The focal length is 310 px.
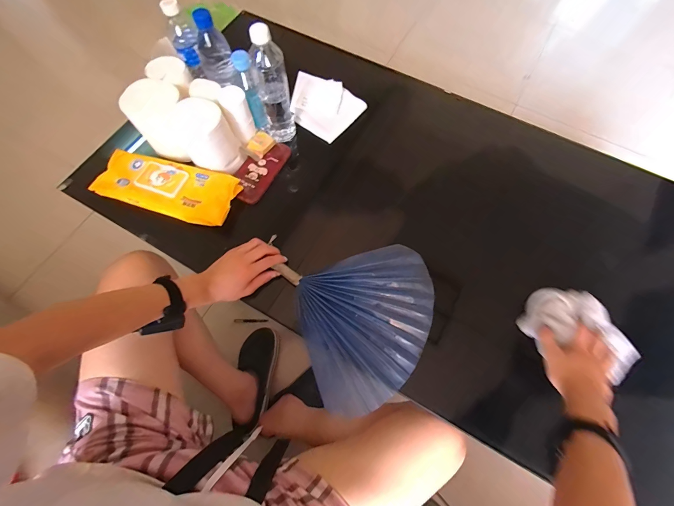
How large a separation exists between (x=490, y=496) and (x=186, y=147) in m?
0.93

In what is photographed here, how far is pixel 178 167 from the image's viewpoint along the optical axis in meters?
0.64

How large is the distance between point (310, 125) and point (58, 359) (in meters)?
0.63

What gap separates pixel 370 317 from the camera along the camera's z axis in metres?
0.56

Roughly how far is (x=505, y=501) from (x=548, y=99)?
254.4 centimetres

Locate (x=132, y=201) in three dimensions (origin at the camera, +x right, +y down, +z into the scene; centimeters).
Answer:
(-41.0, -10.2, 61.2)

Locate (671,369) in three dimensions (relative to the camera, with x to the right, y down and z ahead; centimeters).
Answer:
(61.4, 21.4, 56.1)

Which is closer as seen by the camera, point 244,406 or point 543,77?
point 244,406

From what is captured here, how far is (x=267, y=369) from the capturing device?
0.85m

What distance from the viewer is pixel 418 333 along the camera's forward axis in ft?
1.82

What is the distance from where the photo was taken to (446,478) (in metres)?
0.51

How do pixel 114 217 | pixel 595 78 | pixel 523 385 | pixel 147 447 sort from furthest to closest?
pixel 595 78, pixel 114 217, pixel 523 385, pixel 147 447

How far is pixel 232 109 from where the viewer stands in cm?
60.7

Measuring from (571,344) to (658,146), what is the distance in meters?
1.94

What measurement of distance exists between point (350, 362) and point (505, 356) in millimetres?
337

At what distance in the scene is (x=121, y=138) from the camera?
70.3 cm

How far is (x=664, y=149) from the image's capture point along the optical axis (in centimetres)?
161.2

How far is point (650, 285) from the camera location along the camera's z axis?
642 millimetres

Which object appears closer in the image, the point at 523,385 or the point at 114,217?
the point at 523,385

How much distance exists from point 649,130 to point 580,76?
0.58 metres

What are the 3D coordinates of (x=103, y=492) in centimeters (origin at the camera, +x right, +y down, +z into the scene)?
(-22.7, 23.3, 29.8)

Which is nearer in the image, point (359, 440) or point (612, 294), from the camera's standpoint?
point (359, 440)

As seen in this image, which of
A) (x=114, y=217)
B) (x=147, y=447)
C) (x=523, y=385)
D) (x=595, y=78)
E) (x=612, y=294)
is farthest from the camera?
(x=595, y=78)
